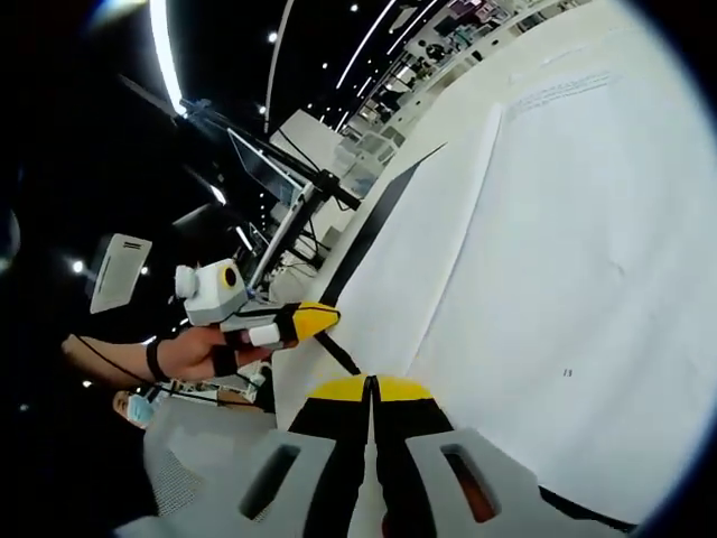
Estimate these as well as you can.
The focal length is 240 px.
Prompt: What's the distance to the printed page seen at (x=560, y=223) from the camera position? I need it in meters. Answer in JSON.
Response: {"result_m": 0.076}

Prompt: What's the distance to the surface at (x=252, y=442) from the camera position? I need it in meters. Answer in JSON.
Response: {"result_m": 0.215}

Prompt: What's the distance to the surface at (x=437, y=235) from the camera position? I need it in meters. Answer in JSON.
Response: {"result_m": 0.171}

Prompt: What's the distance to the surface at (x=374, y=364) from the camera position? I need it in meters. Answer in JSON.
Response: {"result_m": 0.144}

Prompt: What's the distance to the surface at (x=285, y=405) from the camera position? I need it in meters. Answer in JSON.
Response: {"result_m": 0.257}

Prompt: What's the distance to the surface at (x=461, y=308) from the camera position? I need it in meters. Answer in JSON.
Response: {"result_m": 0.107}

